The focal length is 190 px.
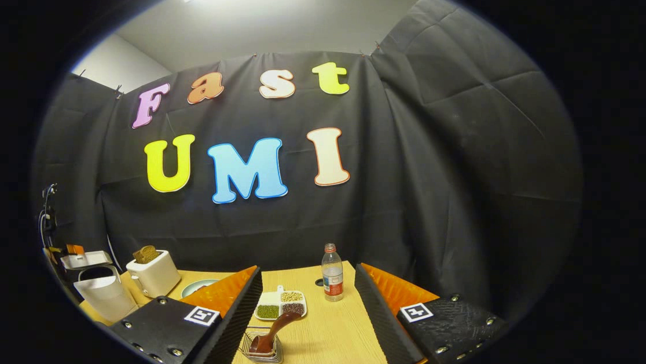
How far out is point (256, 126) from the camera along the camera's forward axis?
82.1cm

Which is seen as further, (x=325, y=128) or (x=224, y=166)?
(x=325, y=128)

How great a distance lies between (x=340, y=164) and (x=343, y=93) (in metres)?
0.47

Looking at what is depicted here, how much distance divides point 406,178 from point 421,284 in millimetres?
522

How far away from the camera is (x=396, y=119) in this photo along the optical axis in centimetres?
81.2

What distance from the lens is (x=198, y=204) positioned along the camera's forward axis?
2.388 ft

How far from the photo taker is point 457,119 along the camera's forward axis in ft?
1.66

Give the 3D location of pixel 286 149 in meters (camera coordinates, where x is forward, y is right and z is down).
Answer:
(0.840, -0.167, -0.169)

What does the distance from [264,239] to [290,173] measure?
36.0 cm

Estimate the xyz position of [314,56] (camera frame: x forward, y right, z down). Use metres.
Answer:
(0.938, -0.034, -0.910)

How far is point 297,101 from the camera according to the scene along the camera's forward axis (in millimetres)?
876

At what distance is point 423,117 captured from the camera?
26.69 inches

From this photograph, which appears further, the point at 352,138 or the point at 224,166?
the point at 352,138

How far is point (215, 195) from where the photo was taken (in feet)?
2.46

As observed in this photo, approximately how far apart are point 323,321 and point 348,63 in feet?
4.68

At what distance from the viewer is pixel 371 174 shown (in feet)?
2.84

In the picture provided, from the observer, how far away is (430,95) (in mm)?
613

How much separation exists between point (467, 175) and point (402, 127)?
15.55 inches

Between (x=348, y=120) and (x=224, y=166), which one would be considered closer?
(x=224, y=166)

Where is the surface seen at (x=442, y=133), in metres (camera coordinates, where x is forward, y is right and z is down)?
(0.590, 0.463, -0.213)

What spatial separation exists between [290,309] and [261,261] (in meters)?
0.41
